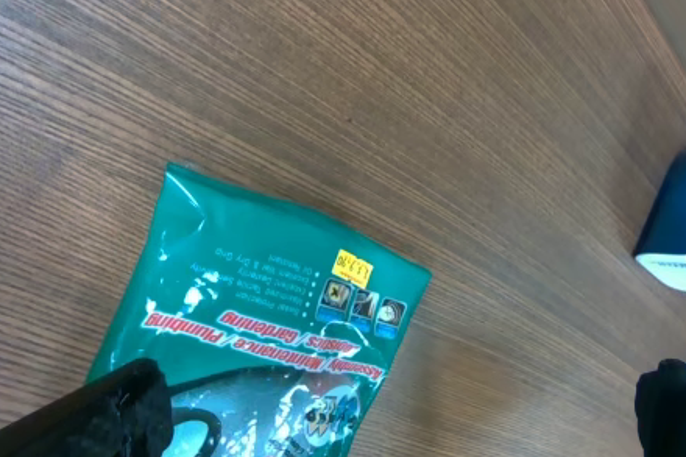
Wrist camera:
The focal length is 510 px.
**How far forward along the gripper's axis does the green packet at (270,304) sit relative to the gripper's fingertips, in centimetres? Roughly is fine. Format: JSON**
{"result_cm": 11}

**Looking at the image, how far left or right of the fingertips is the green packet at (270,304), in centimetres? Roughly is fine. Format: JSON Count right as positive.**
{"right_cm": -6}

